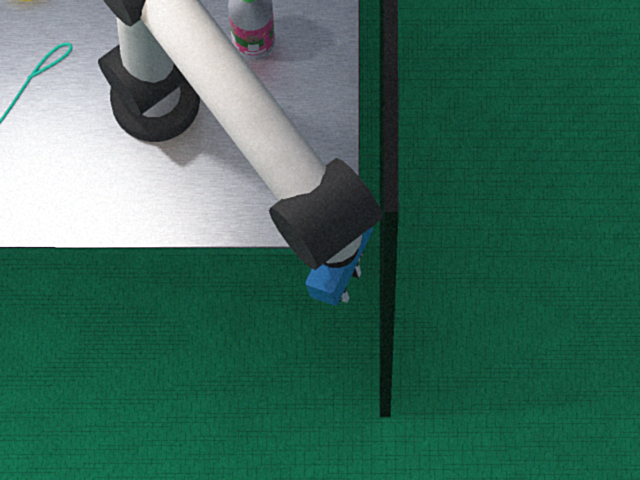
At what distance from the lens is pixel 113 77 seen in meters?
3.978

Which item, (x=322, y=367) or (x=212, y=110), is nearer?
(x=212, y=110)

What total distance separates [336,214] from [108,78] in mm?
605

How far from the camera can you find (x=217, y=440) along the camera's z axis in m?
4.907

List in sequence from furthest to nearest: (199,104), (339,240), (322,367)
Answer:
(322,367), (199,104), (339,240)

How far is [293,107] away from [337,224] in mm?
604

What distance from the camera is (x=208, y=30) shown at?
3598 millimetres

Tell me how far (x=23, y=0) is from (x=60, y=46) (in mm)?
100

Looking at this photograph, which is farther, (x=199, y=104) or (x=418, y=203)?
(x=418, y=203)

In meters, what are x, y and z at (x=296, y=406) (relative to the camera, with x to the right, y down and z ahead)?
(-0.043, 0.304, 4.926)

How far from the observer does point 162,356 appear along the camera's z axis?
4.961m

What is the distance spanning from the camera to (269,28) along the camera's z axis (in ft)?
13.400

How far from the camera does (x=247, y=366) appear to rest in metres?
4.952

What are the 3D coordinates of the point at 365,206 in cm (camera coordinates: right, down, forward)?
(6.0, -4.4, 357.2)

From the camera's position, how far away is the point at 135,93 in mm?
3951

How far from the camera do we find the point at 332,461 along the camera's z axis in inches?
192.55

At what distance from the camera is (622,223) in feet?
16.515

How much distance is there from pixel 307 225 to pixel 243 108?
18.0 cm

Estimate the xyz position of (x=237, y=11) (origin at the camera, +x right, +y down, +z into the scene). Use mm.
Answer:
(-123, -342, 4031)

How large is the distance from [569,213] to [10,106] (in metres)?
1.318

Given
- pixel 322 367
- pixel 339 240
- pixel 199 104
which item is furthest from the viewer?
pixel 322 367

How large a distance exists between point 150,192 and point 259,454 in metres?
0.942
